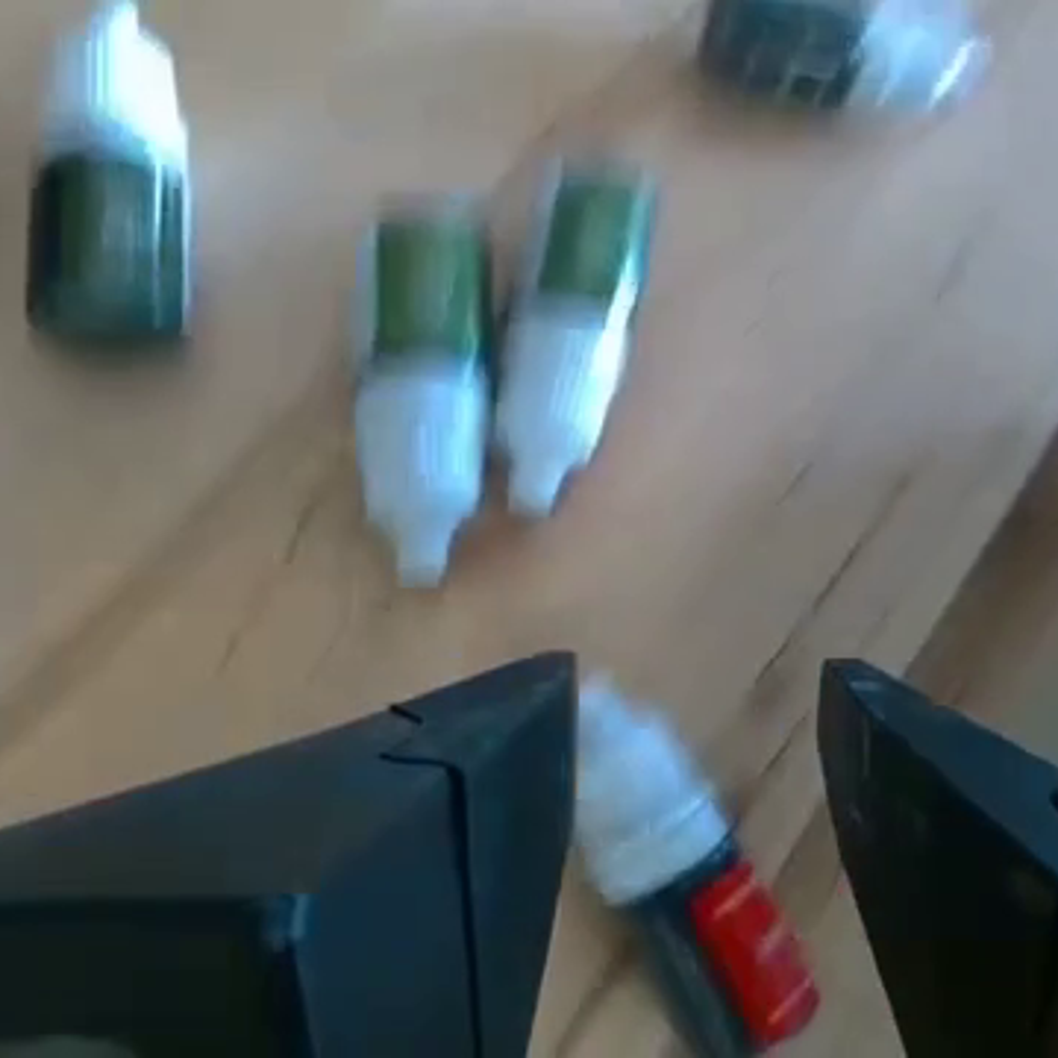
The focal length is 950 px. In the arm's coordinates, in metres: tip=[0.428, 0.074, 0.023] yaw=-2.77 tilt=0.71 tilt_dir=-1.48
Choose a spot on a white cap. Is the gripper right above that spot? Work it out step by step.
White cap: at (642, 800)
Going straight down, the gripper lands at: (656, 715)
Gap right in the image ≈ -0.005 m
Gap up in the image ≈ -0.012 m
Image right, in the arm's axes = (cos(yaw), sin(yaw)) = (cos(-2.77), sin(-2.77)) = (-0.932, -0.363)
Image up, in the arm's axes = (-sin(yaw), cos(yaw)) = (0.363, -0.932)
Move = gap right × image right + gap up × image up = -0.005 × (-0.932, -0.363) + (-0.012) × (0.363, -0.932) = (0.000, 0.013) m
Target = tip + move = (0.428, 0.074) + (0.000, 0.013) = (0.428, 0.087) m
Length of the move = √(0.000² + 0.013²) = 0.013 m
Lined up (within 0.02 m)? 0.013 < 0.02, so yes
